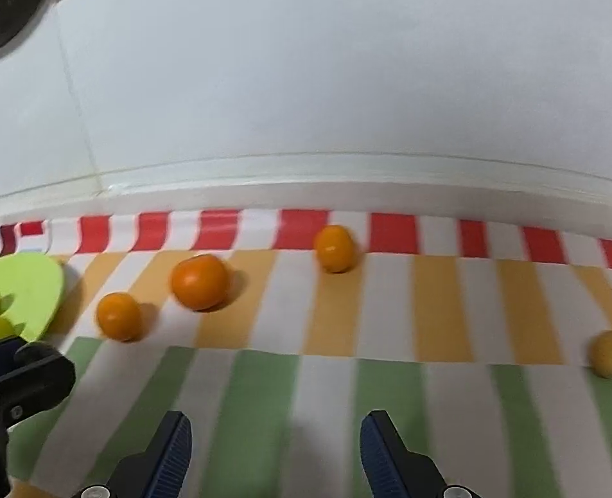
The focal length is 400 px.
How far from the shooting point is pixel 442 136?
30.7 centimetres

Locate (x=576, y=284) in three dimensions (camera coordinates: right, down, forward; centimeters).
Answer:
(21.6, 1.9, 26.2)

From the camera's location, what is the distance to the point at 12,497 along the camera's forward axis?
13.7 cm

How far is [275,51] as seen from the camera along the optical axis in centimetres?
28.4

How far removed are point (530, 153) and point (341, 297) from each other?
0.698 feet

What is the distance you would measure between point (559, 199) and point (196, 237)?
325mm

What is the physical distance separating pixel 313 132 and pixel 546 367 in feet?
0.805

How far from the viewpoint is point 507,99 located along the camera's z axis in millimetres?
279

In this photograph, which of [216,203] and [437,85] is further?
[216,203]

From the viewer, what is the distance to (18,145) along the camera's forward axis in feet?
1.115

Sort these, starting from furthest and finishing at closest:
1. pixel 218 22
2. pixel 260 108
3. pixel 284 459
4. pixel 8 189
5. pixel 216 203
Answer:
pixel 8 189
pixel 216 203
pixel 260 108
pixel 218 22
pixel 284 459

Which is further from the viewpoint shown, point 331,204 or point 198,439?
point 331,204

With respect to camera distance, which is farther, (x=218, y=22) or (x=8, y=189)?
(x=8, y=189)

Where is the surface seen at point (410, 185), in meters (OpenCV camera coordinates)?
(0.086, -0.054, 0.317)

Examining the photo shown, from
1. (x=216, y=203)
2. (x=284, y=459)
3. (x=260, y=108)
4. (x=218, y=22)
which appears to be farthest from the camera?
(x=216, y=203)

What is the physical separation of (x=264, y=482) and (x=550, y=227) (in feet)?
1.027

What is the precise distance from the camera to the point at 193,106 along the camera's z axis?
0.315m

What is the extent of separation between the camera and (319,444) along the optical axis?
172 millimetres

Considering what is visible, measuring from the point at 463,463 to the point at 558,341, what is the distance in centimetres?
11.7

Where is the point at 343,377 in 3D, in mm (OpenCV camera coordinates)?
(21, 69, 208)

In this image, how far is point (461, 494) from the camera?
69 mm

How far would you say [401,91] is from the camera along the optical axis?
0.955 ft

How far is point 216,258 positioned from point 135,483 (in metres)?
0.195
